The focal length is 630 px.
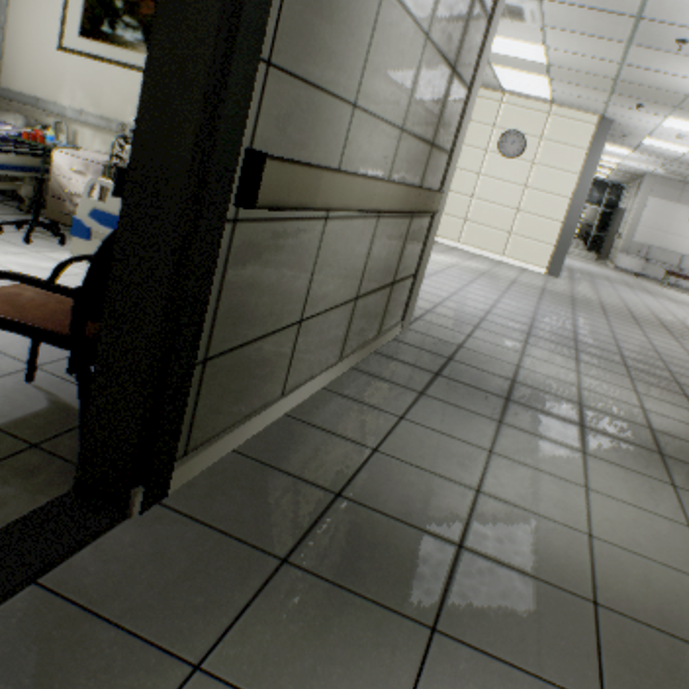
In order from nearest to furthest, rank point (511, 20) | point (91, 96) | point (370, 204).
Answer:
point (370, 204)
point (91, 96)
point (511, 20)

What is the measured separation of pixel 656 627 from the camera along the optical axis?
7.13 ft

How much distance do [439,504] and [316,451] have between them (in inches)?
22.8

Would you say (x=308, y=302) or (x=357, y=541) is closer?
(x=357, y=541)

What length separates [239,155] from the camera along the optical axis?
1.86 m

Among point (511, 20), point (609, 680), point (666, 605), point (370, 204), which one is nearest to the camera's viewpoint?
point (609, 680)

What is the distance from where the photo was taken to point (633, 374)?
5.92 m

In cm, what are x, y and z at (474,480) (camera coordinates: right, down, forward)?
(61, 62, 290)

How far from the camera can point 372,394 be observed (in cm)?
363

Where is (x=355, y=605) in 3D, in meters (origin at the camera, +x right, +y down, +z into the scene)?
(0.04, 0.78, 1.90)

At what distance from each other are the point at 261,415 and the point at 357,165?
1234 millimetres

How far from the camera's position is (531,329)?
676cm

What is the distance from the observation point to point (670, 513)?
10.2 feet

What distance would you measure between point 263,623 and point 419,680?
0.44 metres

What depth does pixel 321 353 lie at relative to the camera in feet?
11.1

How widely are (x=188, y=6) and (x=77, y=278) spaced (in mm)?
3046

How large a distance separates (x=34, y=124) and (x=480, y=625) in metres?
5.77

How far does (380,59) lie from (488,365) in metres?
2.77

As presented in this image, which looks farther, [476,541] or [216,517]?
[476,541]

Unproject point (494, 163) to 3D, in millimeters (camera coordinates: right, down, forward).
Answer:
(3183, -3839, 12973)

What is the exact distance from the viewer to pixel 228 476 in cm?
240

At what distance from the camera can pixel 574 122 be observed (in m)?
12.3
